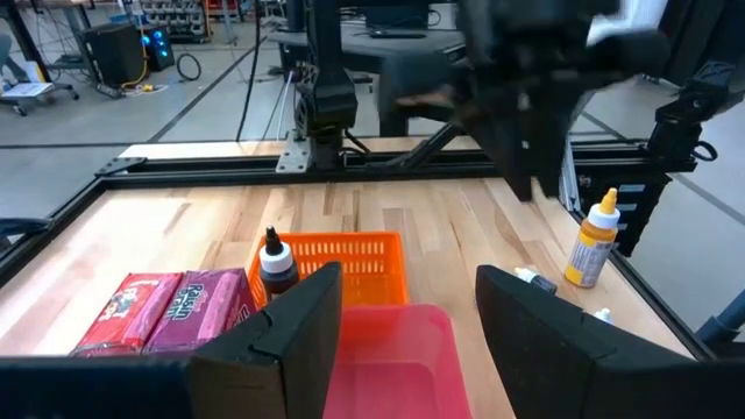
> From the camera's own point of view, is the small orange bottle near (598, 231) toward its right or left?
Right
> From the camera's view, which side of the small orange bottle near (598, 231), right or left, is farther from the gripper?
Right
